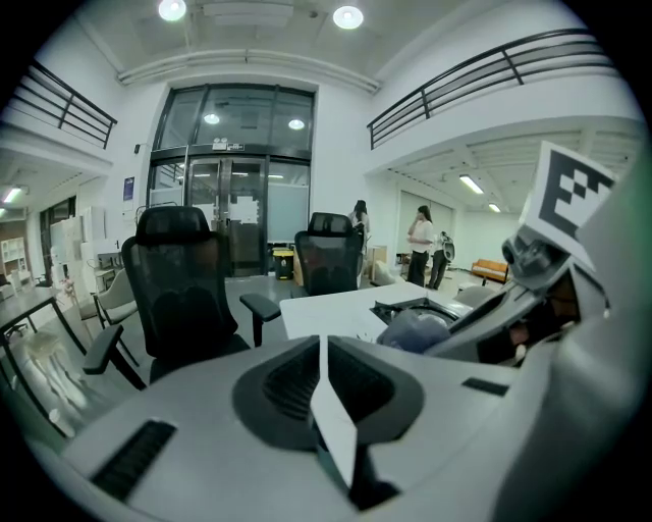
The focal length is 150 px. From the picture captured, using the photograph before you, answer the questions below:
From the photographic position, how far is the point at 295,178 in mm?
3002

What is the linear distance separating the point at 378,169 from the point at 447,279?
377.3 cm

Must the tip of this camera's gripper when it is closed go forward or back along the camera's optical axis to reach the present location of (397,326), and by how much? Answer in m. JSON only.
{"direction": "forward", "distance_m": 0.022}

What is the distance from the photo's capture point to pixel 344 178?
304.5 cm

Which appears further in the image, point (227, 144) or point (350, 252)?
point (227, 144)

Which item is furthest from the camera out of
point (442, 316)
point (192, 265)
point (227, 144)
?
point (227, 144)

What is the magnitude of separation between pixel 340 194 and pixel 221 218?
2.467 metres

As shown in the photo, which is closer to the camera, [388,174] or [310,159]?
[310,159]

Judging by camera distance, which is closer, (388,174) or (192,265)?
(192,265)

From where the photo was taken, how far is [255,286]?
261.1 centimetres

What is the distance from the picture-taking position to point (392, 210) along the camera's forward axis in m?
3.656

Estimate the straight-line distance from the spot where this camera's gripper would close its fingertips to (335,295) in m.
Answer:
0.523

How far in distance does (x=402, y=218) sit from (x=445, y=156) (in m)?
2.003

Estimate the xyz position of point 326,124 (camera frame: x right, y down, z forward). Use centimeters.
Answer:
(6.5, -290.0, 263.9)

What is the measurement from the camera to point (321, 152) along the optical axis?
2.764 m

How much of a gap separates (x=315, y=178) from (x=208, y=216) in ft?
7.358

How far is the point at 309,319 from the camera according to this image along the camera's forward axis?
447 millimetres

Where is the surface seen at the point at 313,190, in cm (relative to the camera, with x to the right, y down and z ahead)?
(-20.4, -142.4, 291.3)

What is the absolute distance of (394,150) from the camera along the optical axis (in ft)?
7.334

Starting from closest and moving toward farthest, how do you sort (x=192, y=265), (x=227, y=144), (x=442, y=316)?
(x=442, y=316) → (x=192, y=265) → (x=227, y=144)

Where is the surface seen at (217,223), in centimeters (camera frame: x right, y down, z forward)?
(-207.2, -73.5, 262.6)

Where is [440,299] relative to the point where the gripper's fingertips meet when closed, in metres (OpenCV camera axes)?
(0.520, 0.118, 0.477)

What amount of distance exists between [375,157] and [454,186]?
270.9 cm

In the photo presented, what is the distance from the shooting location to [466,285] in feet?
4.984

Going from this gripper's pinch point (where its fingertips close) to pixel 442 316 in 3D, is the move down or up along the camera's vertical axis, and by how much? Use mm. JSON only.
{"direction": "down", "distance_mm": 82}

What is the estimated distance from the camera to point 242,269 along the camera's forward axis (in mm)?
2996

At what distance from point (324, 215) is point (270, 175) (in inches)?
97.07
